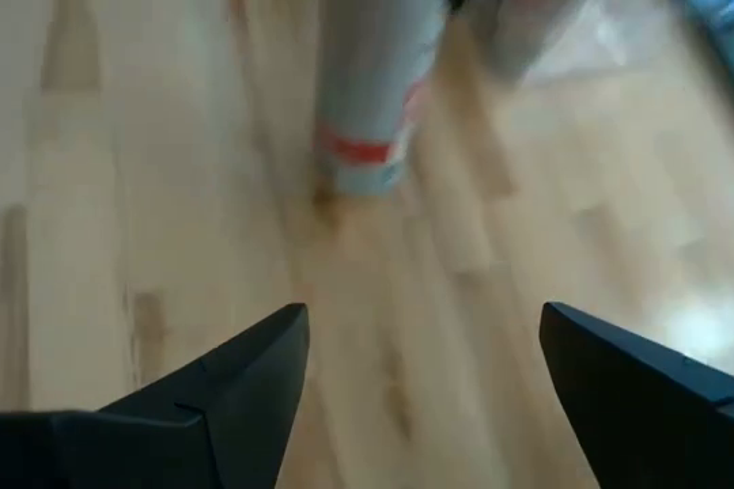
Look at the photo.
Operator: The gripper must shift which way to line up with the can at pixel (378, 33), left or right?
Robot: Left
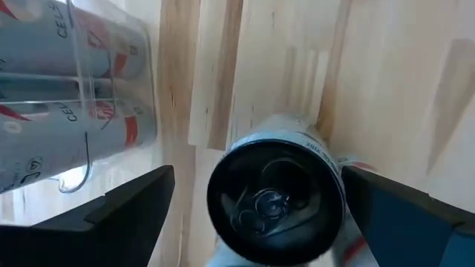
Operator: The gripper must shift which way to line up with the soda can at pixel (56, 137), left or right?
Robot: Left
